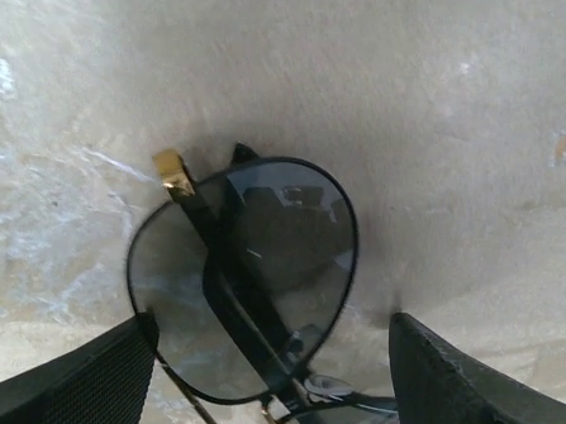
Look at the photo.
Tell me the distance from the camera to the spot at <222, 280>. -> 0.134 metres
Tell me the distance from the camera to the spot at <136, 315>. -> 0.137 metres
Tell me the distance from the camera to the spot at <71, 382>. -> 0.091 metres
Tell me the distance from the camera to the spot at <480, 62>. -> 0.105 metres
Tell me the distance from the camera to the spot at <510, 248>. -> 0.133 metres
